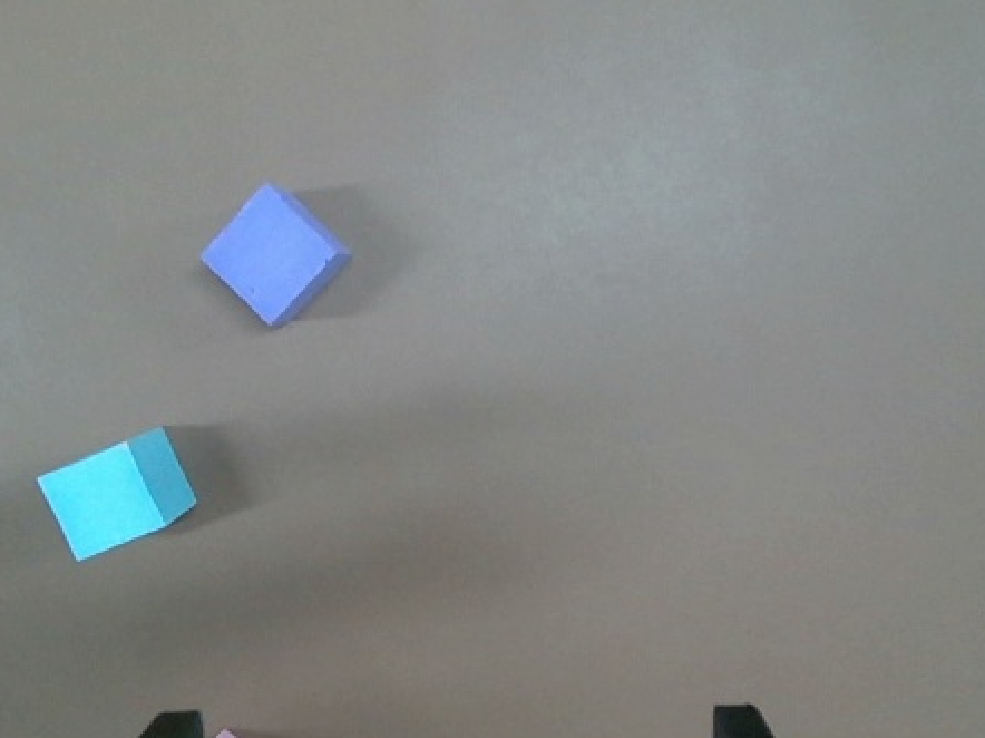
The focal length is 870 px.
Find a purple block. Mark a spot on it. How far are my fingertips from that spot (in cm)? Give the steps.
Where the fingertips would meet: pixel (463, 719), depth ≈ 16.4 cm
Purple block: pixel (272, 250), depth ≈ 51.4 cm
Forward = object depth - fingertip depth = 51.4 - 16.4 = 35.0 cm
Right of the fingertips ≈ -13.7 cm
Down from the fingertips ≈ -15.2 cm
Straight-line distance = √(forward² + right² + down²) = √(35.0² + (-13.7)² + (-15.2)²) = 40.5 cm
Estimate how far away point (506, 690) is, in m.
0.620
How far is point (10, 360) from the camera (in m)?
0.578
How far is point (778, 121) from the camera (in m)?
0.564
